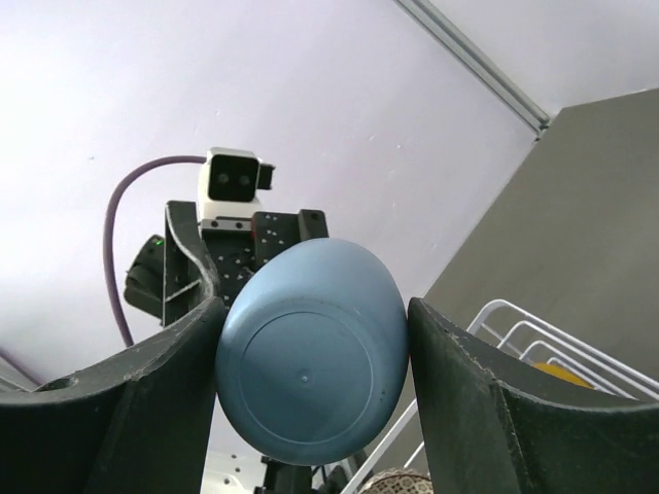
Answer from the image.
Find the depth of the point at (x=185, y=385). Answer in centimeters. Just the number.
9.5
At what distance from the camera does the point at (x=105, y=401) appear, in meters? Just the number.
0.063
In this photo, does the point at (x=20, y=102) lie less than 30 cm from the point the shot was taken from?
no
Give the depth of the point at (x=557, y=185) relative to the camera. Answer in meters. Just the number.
0.634
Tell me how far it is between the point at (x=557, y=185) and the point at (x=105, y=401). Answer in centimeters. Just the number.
70.7
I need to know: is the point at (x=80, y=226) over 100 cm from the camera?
no
